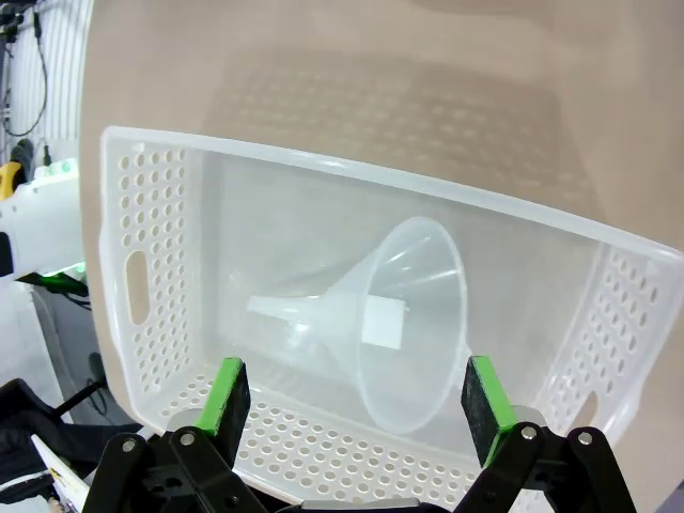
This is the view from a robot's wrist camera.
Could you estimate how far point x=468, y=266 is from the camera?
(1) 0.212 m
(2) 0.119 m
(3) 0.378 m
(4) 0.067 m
(1)
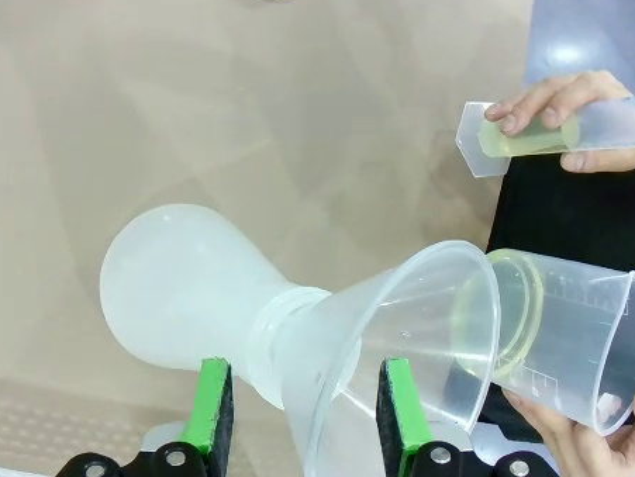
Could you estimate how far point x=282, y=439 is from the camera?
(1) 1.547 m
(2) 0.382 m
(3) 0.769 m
(2)
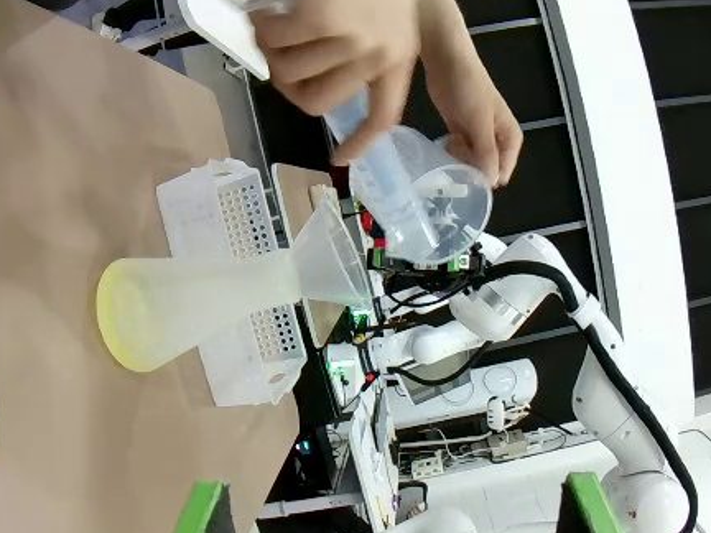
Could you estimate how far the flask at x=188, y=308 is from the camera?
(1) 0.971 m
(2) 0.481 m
(2)
